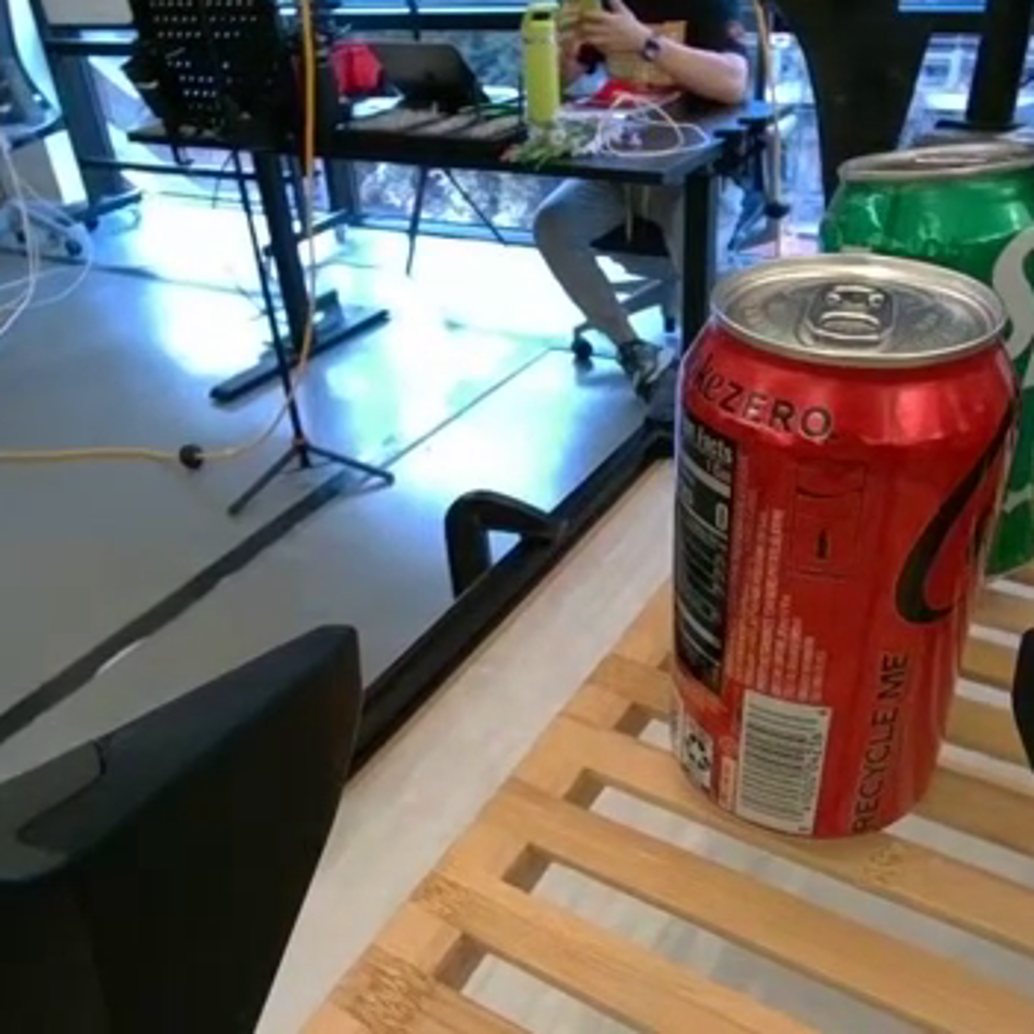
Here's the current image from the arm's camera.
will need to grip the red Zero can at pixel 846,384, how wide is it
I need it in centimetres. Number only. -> 6.1
